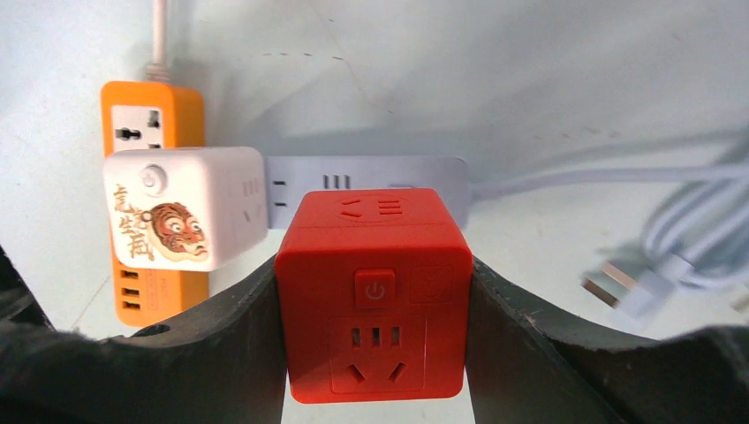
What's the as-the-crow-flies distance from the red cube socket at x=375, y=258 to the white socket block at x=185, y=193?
~10.6 cm.
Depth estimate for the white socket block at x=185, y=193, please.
~17.0 cm.
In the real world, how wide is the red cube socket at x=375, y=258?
~5.7 cm.
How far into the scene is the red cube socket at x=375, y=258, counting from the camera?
~11.0 cm.
